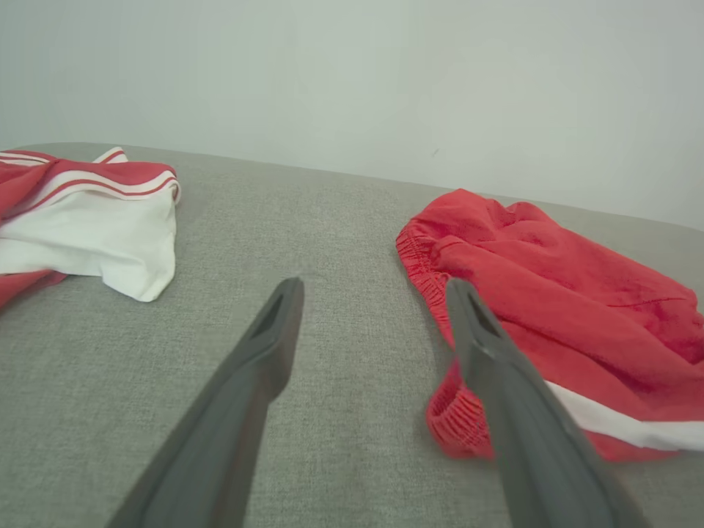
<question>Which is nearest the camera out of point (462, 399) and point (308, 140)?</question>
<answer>point (462, 399)</answer>
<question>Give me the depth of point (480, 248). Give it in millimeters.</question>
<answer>250mm</answer>
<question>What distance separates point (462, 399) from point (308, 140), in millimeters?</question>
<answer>554mm</answer>
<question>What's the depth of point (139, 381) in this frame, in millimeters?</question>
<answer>179mm</answer>
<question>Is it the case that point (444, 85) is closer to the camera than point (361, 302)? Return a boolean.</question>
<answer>false</answer>
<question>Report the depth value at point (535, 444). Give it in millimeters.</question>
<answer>59mm</answer>
